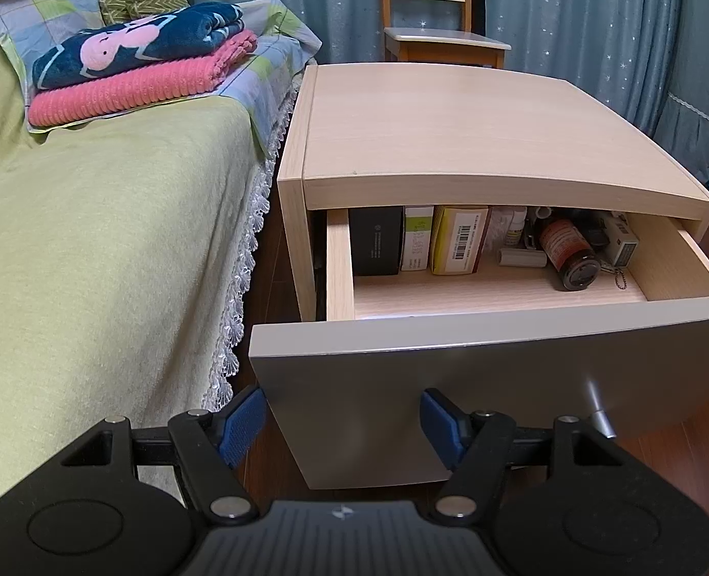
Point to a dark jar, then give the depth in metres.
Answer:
(569, 257), 0.297 metres

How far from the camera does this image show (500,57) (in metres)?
1.037

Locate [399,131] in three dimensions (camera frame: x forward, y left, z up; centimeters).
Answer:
(26.3, -3.3, 11.5)

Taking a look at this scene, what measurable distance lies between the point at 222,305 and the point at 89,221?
0.243 metres

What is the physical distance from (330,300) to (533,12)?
1.715 m

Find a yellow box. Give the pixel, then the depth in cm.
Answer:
(461,247), 31.0 cm

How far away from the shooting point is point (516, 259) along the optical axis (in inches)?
12.90

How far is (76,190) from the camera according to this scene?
0.344m

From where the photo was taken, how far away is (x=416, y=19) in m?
1.260

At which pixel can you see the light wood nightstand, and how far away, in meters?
(472, 135), 0.261 meters

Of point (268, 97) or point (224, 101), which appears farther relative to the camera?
point (268, 97)

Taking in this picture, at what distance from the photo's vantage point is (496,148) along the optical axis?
0.808 feet

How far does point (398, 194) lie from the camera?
0.738 feet

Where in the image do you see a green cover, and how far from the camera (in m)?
(62, 278), 0.253 m

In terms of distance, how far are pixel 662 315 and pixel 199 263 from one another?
420mm

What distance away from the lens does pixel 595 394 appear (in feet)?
0.472

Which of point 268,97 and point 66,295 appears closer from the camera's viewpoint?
point 66,295

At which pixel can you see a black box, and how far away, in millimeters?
(375,240), 316 millimeters

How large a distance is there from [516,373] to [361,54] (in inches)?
62.36

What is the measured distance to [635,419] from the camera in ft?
0.551

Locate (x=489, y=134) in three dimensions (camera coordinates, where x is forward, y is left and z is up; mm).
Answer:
(265, -104, 119)
